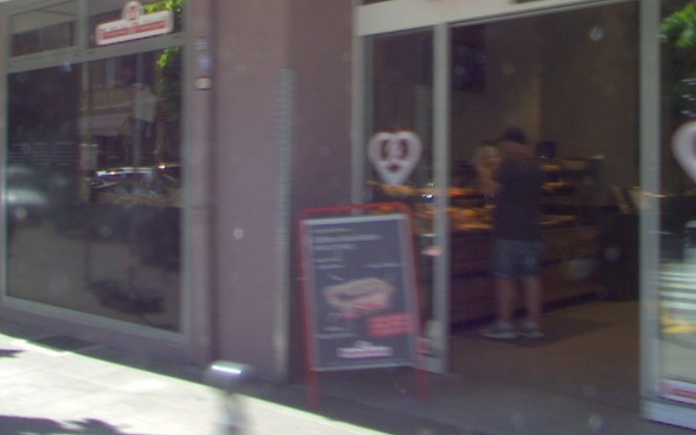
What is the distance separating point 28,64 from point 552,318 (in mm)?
5307

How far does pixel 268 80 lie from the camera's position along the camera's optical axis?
577 centimetres

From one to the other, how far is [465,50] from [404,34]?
6.81 metres

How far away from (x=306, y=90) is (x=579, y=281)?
439cm

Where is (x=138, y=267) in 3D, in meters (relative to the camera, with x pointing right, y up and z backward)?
(-1.68, -0.38, -6.65)

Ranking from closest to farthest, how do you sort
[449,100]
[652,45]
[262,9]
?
[262,9] → [449,100] → [652,45]

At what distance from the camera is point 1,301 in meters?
8.06

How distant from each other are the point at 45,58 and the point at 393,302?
379 centimetres

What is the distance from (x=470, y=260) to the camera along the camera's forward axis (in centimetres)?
697

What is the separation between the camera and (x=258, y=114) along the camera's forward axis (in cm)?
566

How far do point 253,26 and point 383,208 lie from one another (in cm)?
190

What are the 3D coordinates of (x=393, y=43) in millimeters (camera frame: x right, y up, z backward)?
(345, 1300, -6551)

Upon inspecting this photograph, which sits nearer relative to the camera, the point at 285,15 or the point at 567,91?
the point at 285,15

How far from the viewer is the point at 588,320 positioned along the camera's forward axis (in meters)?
7.82

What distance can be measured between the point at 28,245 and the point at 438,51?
697 centimetres

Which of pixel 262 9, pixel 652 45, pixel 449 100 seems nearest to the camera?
pixel 262 9

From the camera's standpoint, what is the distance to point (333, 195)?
629 centimetres

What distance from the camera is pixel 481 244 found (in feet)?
22.7

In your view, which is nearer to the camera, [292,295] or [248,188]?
[292,295]

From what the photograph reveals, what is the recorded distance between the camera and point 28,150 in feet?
25.4

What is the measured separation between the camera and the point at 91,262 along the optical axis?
6976 mm

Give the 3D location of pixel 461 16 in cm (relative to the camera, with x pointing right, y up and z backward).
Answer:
(71, 122, -537)

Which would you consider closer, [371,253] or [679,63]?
[371,253]
